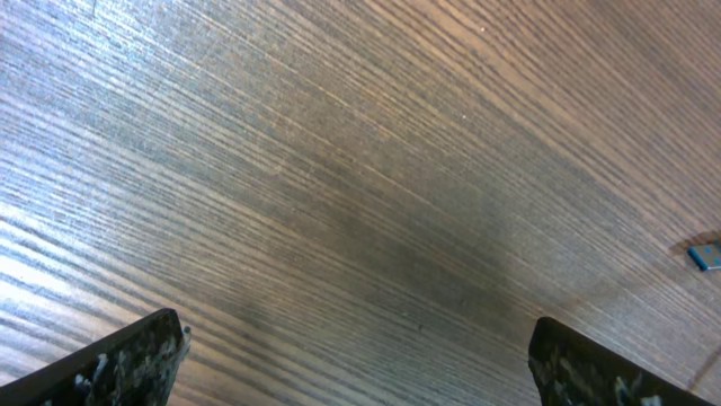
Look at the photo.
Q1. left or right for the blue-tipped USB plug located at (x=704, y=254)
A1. right

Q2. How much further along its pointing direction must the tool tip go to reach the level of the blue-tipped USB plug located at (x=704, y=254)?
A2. 3.0 in

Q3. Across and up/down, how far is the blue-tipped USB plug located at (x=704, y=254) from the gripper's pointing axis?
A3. right 6.6 in and down 1.1 in

